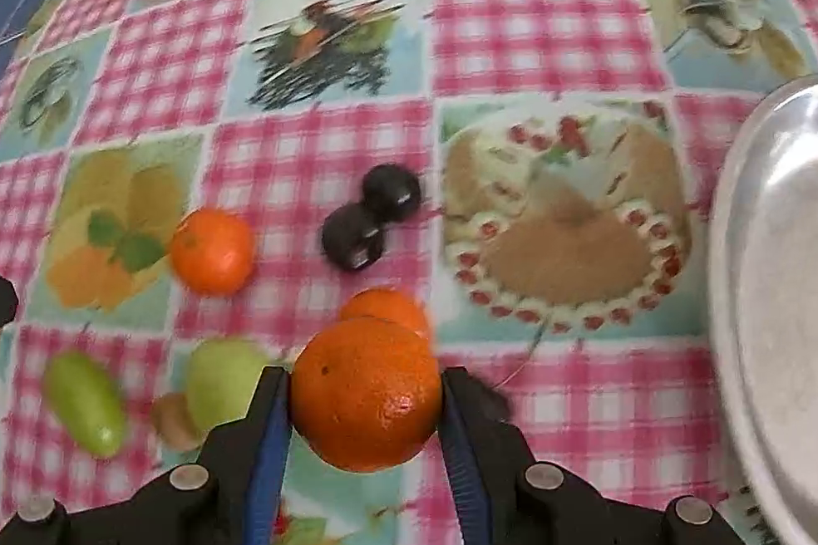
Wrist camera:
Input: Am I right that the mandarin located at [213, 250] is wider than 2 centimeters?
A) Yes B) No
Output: A
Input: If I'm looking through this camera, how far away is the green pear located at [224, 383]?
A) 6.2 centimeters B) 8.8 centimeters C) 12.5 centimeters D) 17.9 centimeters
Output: D
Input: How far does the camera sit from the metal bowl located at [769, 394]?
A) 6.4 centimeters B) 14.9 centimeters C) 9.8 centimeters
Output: B
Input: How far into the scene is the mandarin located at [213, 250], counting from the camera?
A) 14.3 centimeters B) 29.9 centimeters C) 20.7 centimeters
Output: C
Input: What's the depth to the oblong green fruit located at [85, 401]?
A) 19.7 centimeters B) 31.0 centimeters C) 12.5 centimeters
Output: A
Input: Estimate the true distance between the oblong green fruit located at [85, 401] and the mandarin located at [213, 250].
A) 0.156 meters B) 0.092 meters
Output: B
